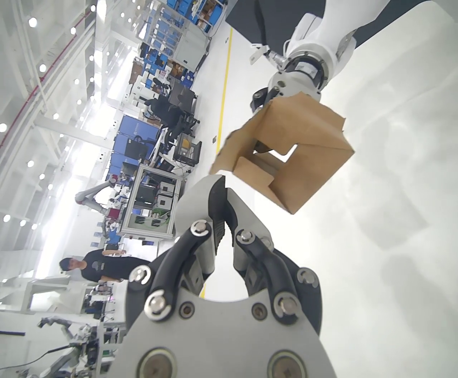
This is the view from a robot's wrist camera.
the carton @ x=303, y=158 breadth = 9.3cm
